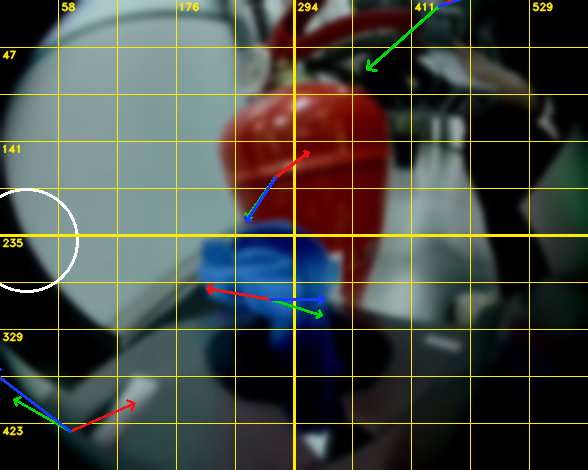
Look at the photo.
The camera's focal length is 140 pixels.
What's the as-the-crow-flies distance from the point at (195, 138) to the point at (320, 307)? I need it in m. 0.360
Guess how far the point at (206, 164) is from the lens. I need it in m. 0.253
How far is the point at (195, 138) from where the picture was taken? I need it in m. 0.218
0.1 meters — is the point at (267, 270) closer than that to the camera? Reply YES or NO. YES
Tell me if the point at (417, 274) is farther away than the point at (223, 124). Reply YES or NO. YES
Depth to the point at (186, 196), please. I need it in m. 0.242
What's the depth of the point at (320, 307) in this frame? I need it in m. 0.075
